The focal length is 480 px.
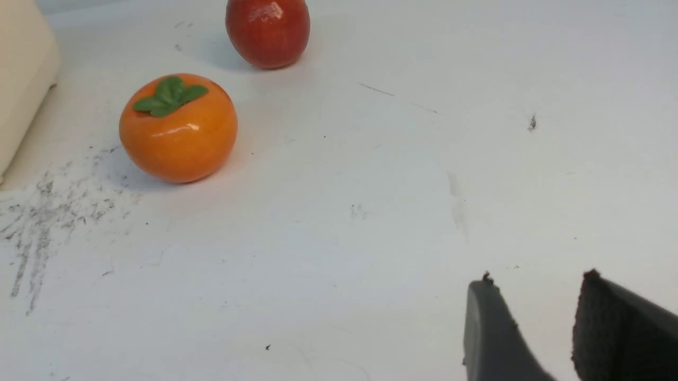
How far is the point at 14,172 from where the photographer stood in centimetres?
40.2

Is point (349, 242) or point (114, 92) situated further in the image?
point (114, 92)

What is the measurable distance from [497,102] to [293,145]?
0.547ft

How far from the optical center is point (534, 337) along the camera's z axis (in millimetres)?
238

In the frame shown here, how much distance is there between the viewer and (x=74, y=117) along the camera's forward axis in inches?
17.97

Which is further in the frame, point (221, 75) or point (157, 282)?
point (221, 75)

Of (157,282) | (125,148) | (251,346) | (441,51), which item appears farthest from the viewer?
(441,51)

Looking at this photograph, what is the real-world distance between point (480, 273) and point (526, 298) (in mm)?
27

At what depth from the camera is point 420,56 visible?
1.493ft

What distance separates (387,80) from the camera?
432 mm

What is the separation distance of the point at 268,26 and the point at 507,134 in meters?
0.229

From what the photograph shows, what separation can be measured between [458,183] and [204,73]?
11.72 inches

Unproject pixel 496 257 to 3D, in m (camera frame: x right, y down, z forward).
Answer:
(0.084, 0.034, 0.275)

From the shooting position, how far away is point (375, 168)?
1.139ft

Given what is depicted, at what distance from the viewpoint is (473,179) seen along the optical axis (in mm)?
324

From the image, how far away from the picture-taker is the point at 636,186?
30.1cm

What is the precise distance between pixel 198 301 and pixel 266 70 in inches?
10.67

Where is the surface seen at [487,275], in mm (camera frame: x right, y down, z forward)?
(77, 42, 267)

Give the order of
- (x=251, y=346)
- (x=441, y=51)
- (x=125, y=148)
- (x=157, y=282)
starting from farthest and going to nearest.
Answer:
(x=441, y=51) → (x=125, y=148) → (x=157, y=282) → (x=251, y=346)

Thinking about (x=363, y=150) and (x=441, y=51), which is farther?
(x=441, y=51)

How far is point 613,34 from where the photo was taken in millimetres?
439

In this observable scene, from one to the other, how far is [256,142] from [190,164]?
0.230ft

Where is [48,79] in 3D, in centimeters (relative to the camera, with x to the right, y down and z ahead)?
(-28.9, -11.6, 46.4)
